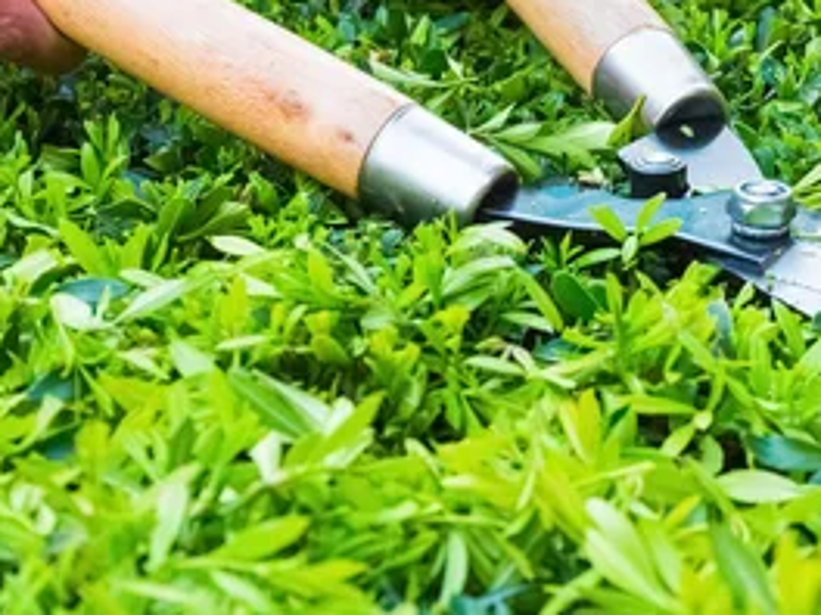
> What is the depth value of the metal ferrule at 430,169?
1) 32.9 in
2) 50.8 in
1
> Guess how far the wooden handle at 194,45 is from the lens.
1) 76.6 in
2) 23.0 in
3) 34.3 in
4) 51.3 in
3
> Between the garden shears at 483,187 and point 334,442, what's closest to the camera?
1) point 334,442
2) the garden shears at 483,187
1
